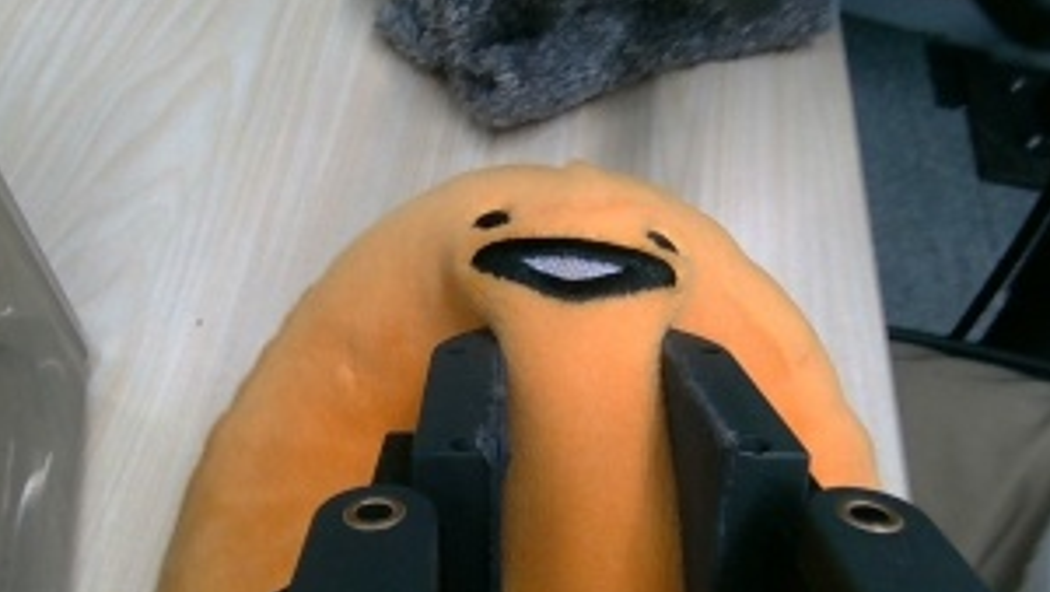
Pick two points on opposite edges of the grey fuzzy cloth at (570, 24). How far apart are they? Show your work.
True size ≈ 17.2 cm
Endpoints: (379, 24), (827, 24)
Size in the image = 827 − 379 = 448 px
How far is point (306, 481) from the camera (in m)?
0.109
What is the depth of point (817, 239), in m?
0.253
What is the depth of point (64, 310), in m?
0.205
